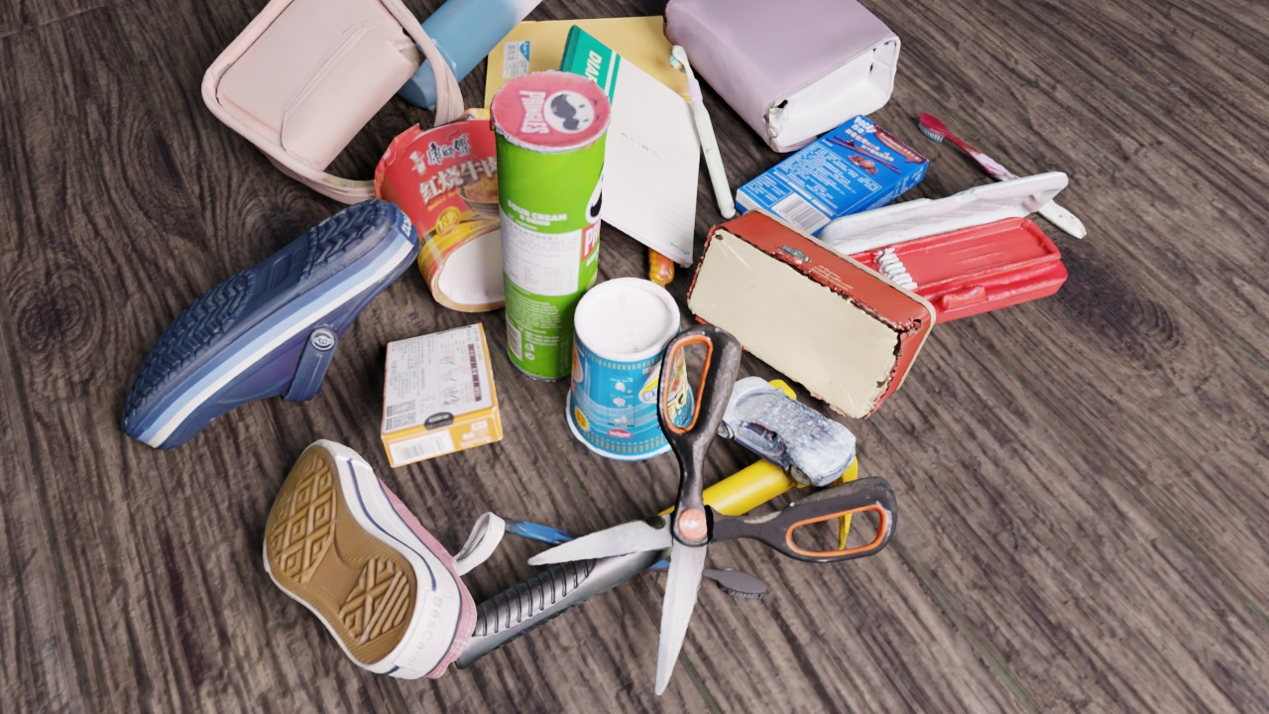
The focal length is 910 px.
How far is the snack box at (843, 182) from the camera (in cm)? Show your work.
Edge pixels: (740, 212), (881, 127)
Physical size across the view ~ 14.6 cm
Size in the image = sqrt((881 - 740)**2 + (212 - 127)**2) = 165 px
Depth = focal length * physical size / size in the image = 910 * 14.6 / 165 = 80.5 cm
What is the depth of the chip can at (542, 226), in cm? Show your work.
Edge pixels: (549, 71), (549, 381)
Physical size across the view ~ 21.3 cm
Size in the image = 381 - 71 = 310 px
Depth = focal length * physical size / size in the image = 910 * 21.3 / 310 = 62.5 cm
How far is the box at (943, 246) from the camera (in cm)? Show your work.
Edge pixels: (820, 236), (1069, 182)
Physical size across the view ~ 19.9 cm
Size in the image = sqrt((1069 - 820)**2 + (236 - 182)**2) = 255 px
Depth = focal length * physical size / size in the image = 910 * 19.9 / 255 = 71.0 cm
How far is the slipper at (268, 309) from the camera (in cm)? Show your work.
Edge pixels: (121, 427), (416, 245)
Physical size across the view ~ 25.8 cm
Size in the image = sqrt((416 - 121)**2 + (427 - 245)**2) = 347 px
Depth = focal length * physical size / size in the image = 910 * 25.8 / 347 = 67.7 cm
